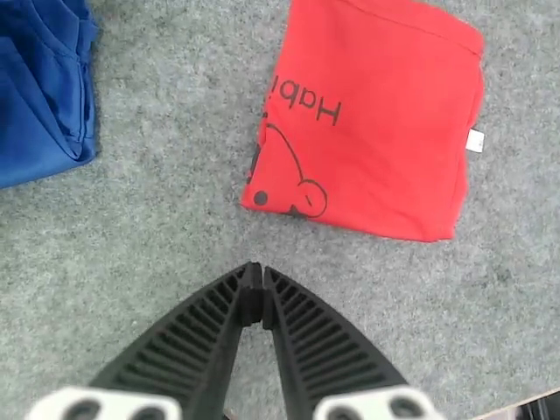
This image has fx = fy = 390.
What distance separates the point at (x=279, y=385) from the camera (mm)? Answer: Around 278 mm.
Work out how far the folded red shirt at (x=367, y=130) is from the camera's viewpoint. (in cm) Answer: Around 27.9 cm.
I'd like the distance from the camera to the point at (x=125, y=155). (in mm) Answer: Around 263 mm.
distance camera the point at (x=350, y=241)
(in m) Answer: Around 0.292 m.
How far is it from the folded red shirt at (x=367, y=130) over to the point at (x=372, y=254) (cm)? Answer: Around 9.1 cm.
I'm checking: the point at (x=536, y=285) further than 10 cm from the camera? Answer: Yes.
